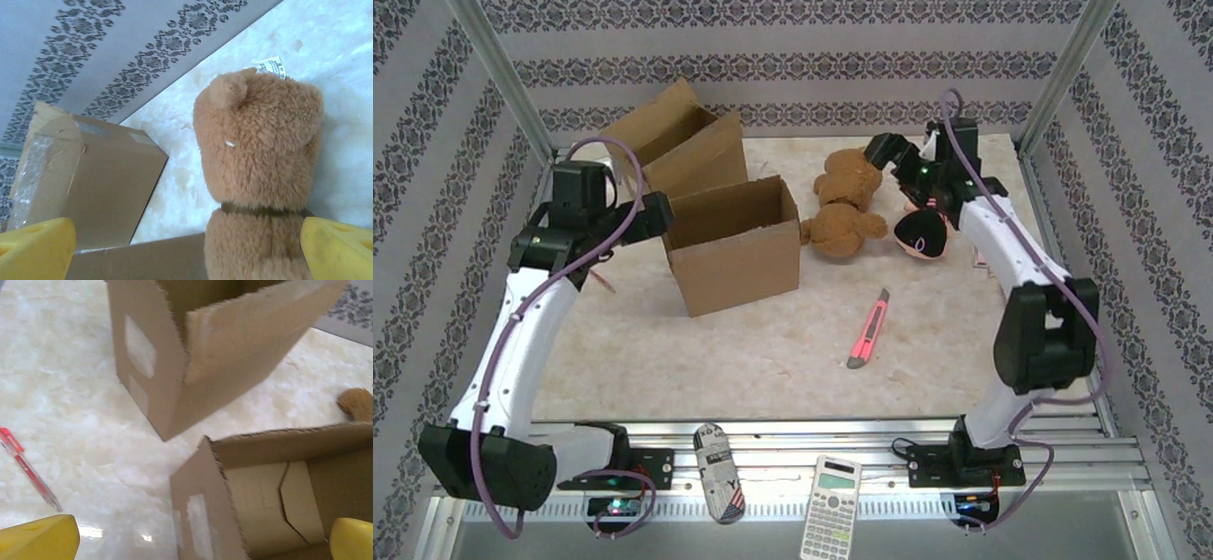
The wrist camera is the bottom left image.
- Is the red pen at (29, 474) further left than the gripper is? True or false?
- True.
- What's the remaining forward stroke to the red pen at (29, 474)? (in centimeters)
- 19.2 centimeters.
